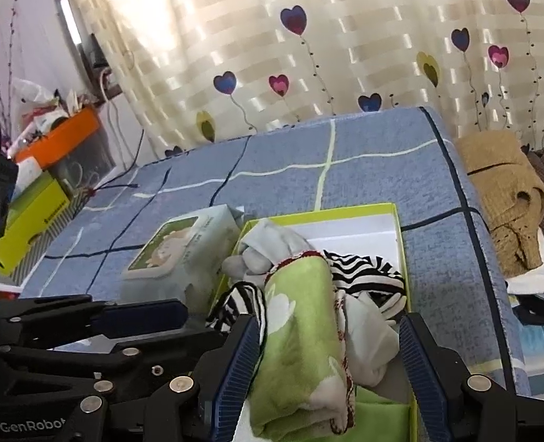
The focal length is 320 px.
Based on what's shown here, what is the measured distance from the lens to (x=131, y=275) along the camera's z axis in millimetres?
266

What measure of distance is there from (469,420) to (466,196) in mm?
280

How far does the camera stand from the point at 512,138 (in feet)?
1.432

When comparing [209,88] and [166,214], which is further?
[209,88]

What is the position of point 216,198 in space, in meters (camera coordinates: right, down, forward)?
(-0.083, -0.033, 0.476)

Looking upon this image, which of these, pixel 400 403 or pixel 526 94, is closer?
pixel 400 403

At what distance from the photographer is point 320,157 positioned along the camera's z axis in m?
0.471

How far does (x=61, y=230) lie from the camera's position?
2.261 feet

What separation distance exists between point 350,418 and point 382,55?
0.604 meters

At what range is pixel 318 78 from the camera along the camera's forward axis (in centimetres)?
63.1

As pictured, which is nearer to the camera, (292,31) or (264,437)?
(264,437)

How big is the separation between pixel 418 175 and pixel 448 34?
328 millimetres

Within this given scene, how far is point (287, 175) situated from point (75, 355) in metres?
0.388

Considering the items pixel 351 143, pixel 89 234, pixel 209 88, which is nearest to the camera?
pixel 351 143

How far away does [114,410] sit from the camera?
0.230 feet

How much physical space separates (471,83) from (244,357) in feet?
2.113

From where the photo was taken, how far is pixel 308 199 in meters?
0.391

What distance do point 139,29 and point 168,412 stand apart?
0.763 metres

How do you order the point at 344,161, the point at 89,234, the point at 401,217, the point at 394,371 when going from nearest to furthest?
1. the point at 394,371
2. the point at 401,217
3. the point at 344,161
4. the point at 89,234

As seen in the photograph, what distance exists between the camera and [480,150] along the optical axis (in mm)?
457

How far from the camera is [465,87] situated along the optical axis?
0.505 meters

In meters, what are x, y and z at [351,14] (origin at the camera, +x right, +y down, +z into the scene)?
(0.128, -0.378, 0.490)

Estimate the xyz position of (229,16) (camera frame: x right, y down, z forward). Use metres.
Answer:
(-0.101, -0.404, 0.548)
